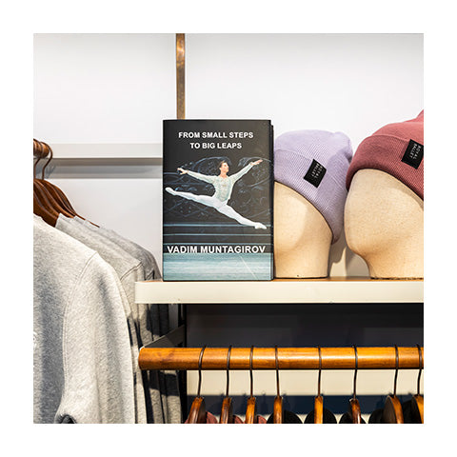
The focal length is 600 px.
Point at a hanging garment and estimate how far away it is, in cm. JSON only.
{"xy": [77, 333], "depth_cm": 87.1}
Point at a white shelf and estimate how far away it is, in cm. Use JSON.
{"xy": [281, 291], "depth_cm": 89.8}
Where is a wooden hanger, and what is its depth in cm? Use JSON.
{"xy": [227, 398], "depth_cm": 90.2}
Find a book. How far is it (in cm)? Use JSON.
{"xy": [217, 201], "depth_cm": 91.3}
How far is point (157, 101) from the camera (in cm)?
125.2
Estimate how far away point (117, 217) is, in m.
1.246
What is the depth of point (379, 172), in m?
0.946
